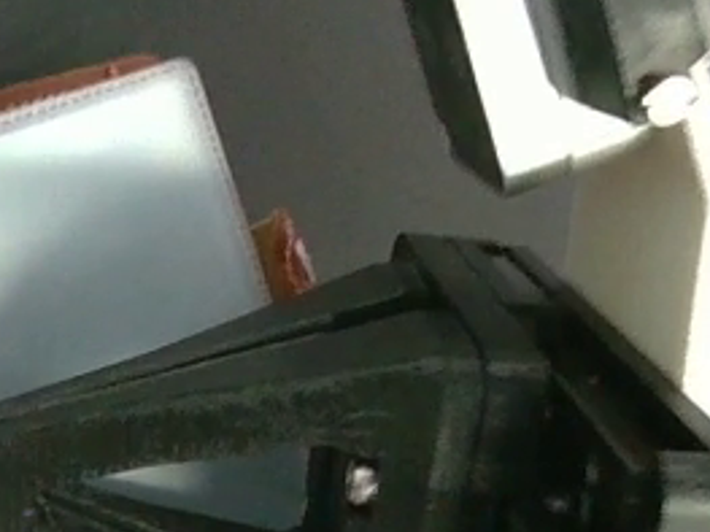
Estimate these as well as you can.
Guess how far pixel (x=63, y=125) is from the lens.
Roughly 165mm

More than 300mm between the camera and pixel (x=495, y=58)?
No

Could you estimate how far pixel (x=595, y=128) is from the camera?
Roughly 138mm

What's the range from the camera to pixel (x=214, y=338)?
Roughly 159mm

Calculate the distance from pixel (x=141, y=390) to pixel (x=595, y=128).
Roughly 70mm

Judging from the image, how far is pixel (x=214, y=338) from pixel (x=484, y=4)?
Roughly 62mm

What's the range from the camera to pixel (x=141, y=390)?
Roughly 147mm

